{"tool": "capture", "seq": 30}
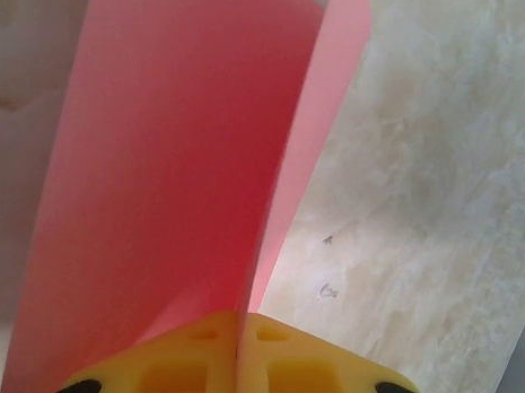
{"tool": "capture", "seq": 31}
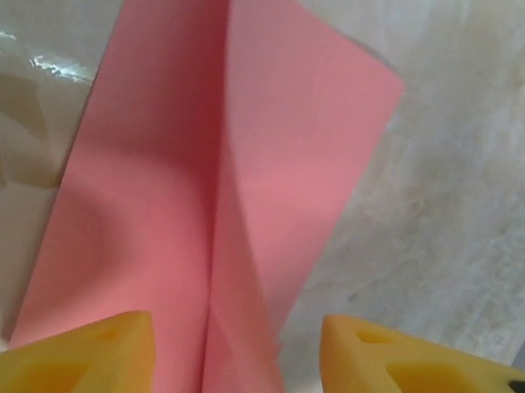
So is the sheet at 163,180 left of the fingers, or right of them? Left.
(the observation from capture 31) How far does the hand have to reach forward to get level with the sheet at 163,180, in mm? 26 millimetres.
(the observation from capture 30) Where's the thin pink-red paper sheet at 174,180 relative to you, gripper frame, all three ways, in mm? Left by 17 millimetres, up by 19 millimetres, forward by 33 millimetres.
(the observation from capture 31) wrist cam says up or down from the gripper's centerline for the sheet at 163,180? Up.
